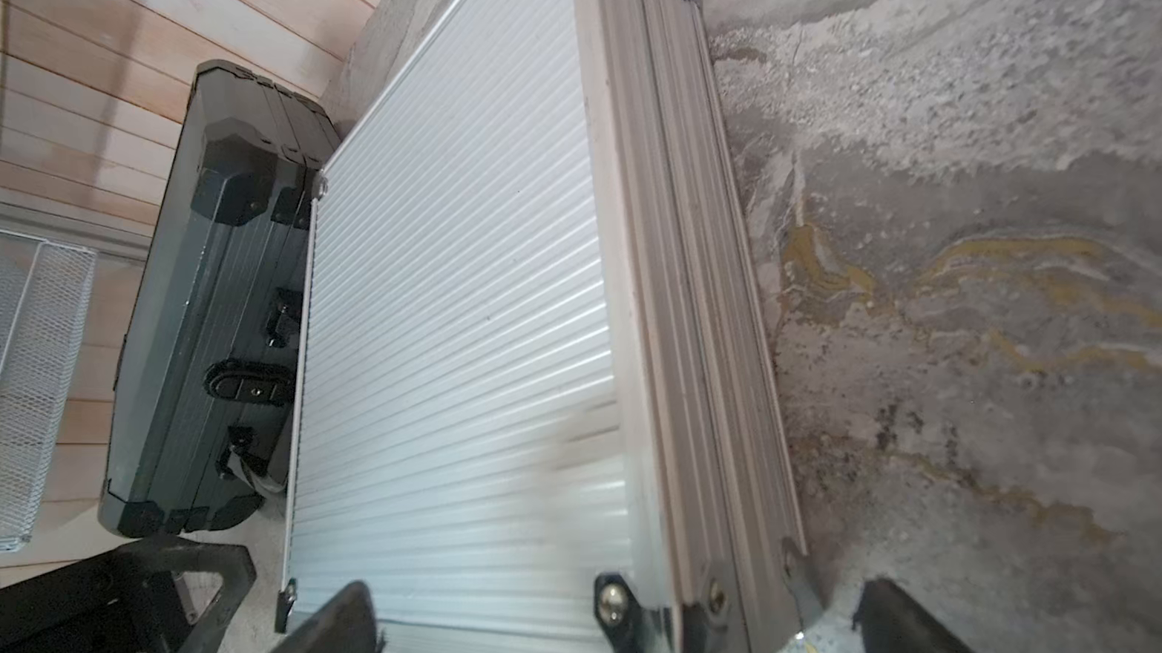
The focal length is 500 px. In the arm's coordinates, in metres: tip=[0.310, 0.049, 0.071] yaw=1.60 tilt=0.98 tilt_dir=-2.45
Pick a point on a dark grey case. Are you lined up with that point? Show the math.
Dark grey case: pixel (203, 386)
Where the gripper would land if it went straight down: (633, 610)
Gap right in the image: about -0.394 m
Gap up in the image: about 0.074 m
Image right, in the arm's axes = (cos(yaw), sin(yaw)) = (cos(1.60), sin(1.60)) = (-0.029, 1.000)
Image up, in the arm's axes = (-sin(yaw), cos(yaw)) = (-1.000, -0.029)
Move = gap right * image right + gap up * image up = -0.394 * (-0.029, 1.000) + 0.074 * (-1.000, -0.029) = (-0.063, -0.396) m
Target = tip + move = (0.310, 0.049) + (-0.063, -0.396) = (0.247, -0.347) m
Length of the move = sqrt((-0.063)^2 + (-0.396)^2) = 0.401 m
Lined up (within 0.02 m)? 0.401 >= 0.02, so no
